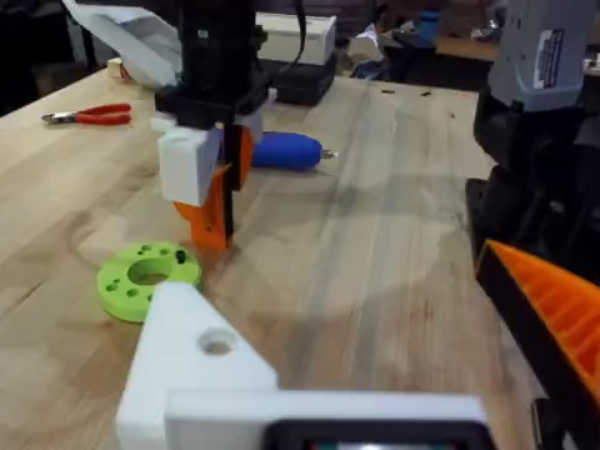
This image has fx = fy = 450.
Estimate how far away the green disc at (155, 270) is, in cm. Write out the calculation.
Actual size ≈ 8.6 cm
Opposite edges: (101, 305), (187, 251)
Apparent size = √((187 - 101)² + (305 - 251)²) = 102 px
Distance from the camera = focal length · actual size / apparent size = 450 · 8.6 / 102 = 37.9 cm
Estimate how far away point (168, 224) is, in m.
0.490
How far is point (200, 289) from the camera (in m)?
0.403
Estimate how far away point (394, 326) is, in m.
0.380
